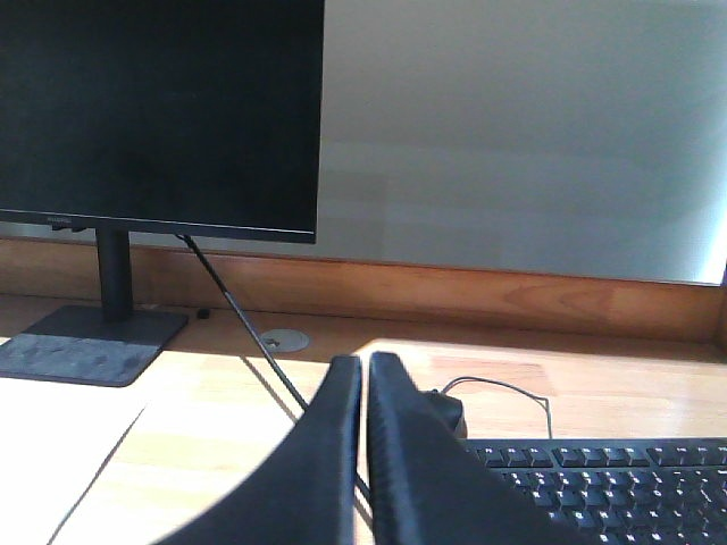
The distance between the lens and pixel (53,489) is 435 millimeters.
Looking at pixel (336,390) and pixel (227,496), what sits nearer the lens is pixel (227,496).
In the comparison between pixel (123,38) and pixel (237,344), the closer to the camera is pixel (123,38).
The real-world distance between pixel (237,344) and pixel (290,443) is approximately 636 millimeters.
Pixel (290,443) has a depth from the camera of 82 millimeters.
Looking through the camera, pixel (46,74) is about 558 millimeters away.
